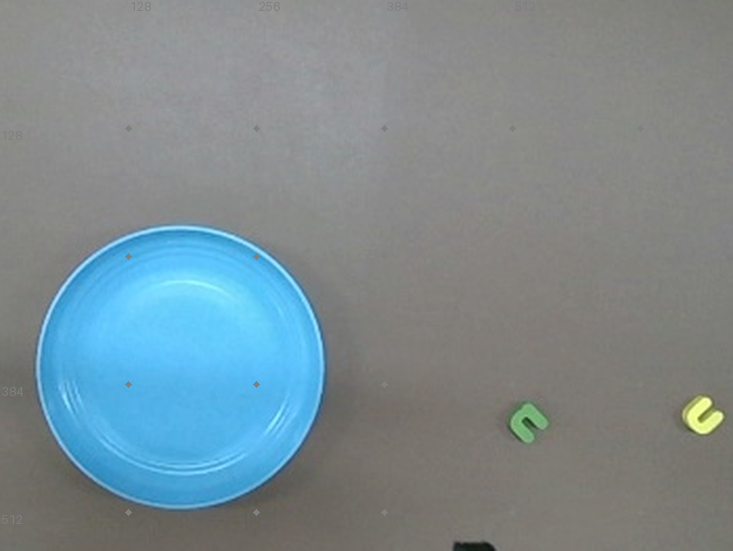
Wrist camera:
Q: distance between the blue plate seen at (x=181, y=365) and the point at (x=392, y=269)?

around 16.7 centimeters

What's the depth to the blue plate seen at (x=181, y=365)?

around 57.0 centimeters

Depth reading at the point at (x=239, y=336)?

around 57.5 centimeters

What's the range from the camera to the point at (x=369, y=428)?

around 60.1 centimeters

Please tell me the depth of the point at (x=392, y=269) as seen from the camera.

around 59.4 centimeters

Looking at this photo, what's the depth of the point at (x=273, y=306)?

around 57.4 centimeters

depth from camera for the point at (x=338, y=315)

around 59.0 centimeters

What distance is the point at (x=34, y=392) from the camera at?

around 55.8 centimeters

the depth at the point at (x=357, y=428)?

around 60.0 centimeters

